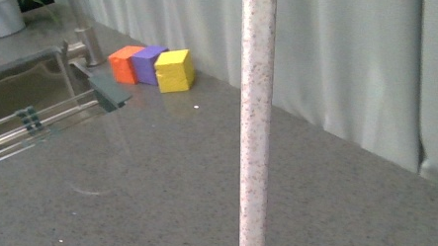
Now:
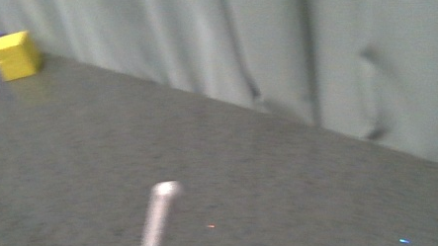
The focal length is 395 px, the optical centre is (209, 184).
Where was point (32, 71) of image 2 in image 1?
[185, 87]
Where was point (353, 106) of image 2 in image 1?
out of view
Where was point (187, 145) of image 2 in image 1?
[337, 196]
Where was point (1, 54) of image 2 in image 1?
[163, 68]
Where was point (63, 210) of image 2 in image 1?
[207, 235]
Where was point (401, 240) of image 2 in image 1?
out of view
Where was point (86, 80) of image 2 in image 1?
[236, 105]
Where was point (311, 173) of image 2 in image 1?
out of view
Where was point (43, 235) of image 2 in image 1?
out of view
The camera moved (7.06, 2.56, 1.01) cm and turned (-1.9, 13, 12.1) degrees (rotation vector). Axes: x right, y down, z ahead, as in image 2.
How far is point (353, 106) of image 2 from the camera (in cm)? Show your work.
Same point in image 1: out of view, so can't triangulate
Depth by eye: about 43.9 cm
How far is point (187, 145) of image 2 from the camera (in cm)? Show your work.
Same point in image 1: (337, 196)
Lens distortion: small
Corrected for the turn = (337, 196) rotated by (1.9, -13, -12.1) degrees = (242, 166)
Disparity in x = 242 - 187 = 55 px
Pixels from centre = 242 - 209 = 33 px
Depth = (focal length * move right - pixels from centre * move ahead) / disparity = (395 * 7.06 - 33 * 1.01) / 55 = (2788.7 - 33.33) / 55 = 2755.37 / 55 = 50.1 cm
